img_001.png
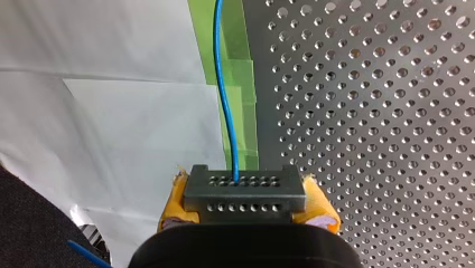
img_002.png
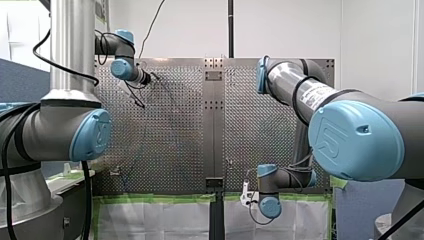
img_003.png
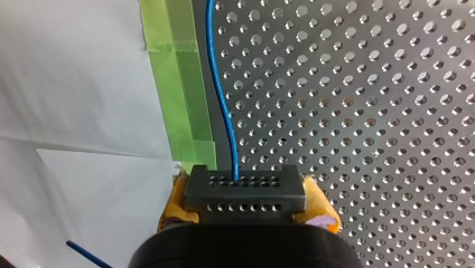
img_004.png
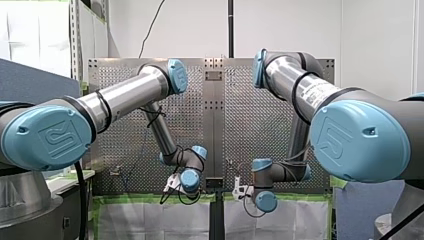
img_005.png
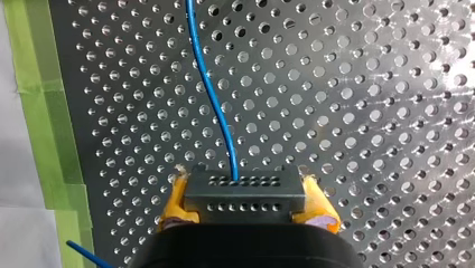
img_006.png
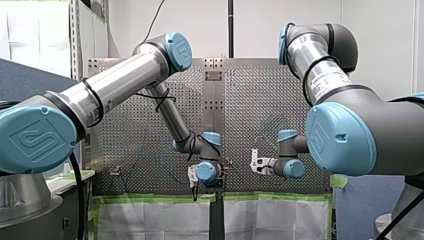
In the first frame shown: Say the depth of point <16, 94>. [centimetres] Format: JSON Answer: {"result_cm": 44.4}
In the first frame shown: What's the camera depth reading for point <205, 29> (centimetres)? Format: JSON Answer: {"result_cm": 31.8}
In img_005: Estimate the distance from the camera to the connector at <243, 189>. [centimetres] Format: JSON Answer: {"result_cm": 11.5}
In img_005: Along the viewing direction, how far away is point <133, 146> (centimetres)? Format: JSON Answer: {"result_cm": 31.6}
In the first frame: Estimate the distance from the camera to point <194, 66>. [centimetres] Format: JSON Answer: {"result_cm": 34.4}
